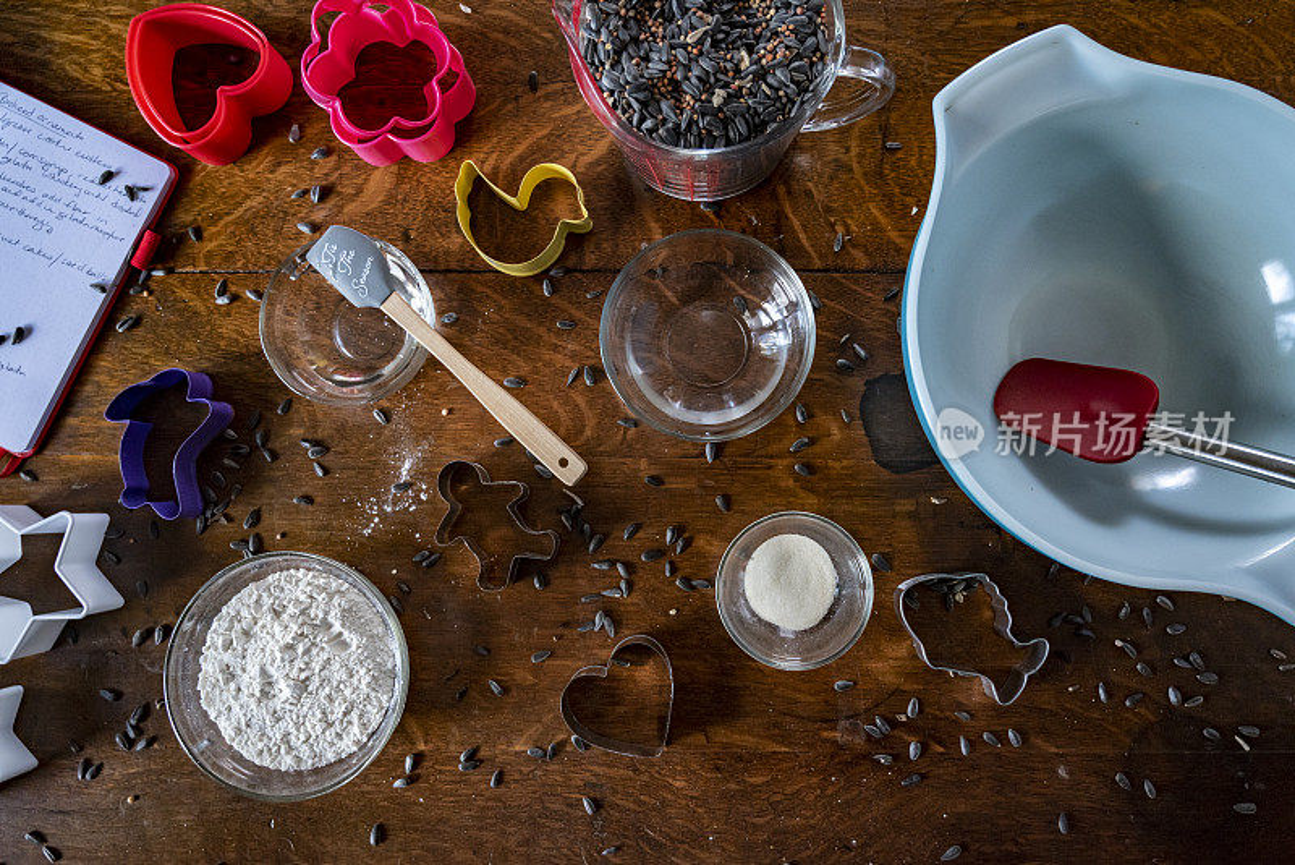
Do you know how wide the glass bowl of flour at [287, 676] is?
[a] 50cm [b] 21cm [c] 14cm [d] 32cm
c
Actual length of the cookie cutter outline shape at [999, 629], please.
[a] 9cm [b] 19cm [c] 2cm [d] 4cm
a
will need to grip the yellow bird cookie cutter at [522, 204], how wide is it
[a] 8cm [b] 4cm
a
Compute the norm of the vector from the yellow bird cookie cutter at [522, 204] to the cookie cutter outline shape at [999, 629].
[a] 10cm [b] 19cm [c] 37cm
c
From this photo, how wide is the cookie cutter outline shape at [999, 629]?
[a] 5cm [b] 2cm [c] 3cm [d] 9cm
a
